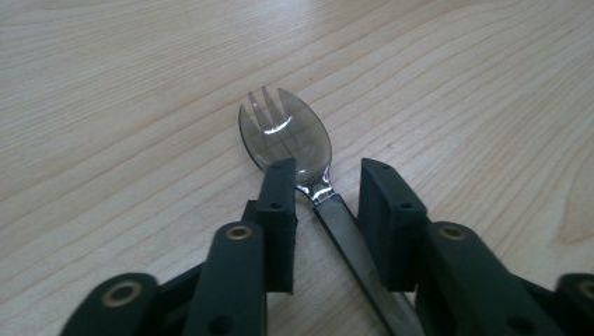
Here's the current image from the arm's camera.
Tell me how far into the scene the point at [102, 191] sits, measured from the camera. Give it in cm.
11.3
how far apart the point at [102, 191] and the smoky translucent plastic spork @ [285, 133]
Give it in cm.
7.3
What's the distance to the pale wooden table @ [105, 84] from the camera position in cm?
13.6
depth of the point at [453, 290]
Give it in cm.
5.5
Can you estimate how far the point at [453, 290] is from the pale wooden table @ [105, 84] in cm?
15.2
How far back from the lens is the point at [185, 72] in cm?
14.0
